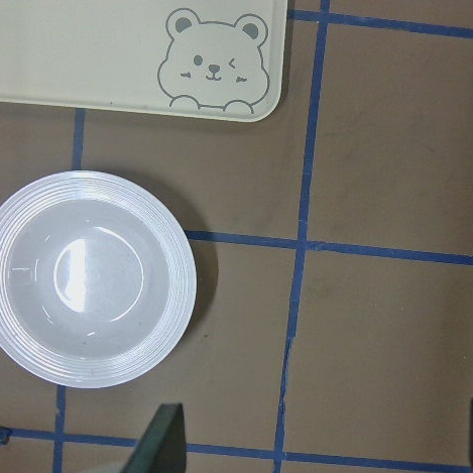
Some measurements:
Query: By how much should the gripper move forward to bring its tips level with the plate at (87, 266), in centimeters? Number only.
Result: 34.2
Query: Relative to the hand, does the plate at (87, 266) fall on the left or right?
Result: left
